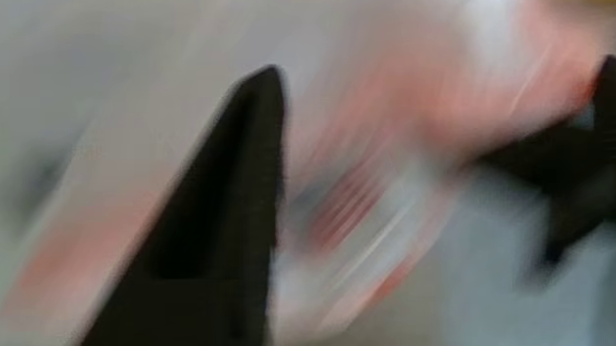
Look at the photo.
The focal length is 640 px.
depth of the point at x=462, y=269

0.893 m

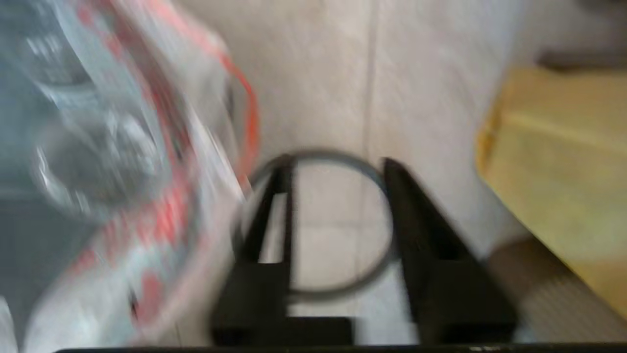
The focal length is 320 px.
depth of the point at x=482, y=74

0.402 m

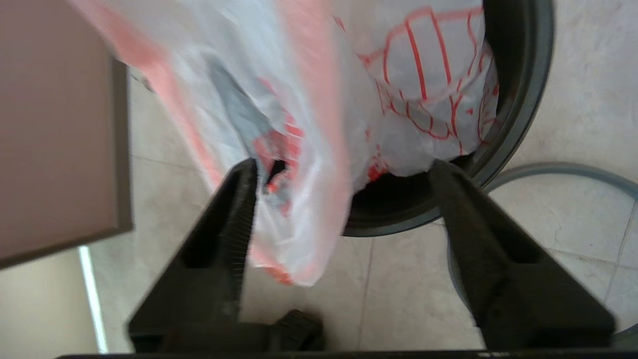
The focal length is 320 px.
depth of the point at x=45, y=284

0.868 m

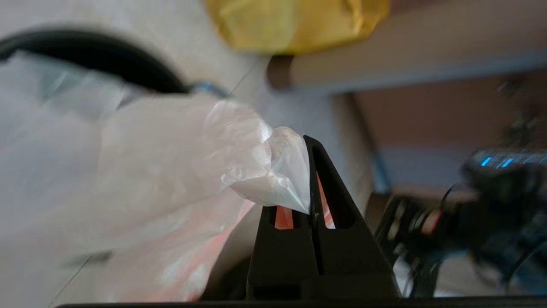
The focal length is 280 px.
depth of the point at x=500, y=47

0.444 m

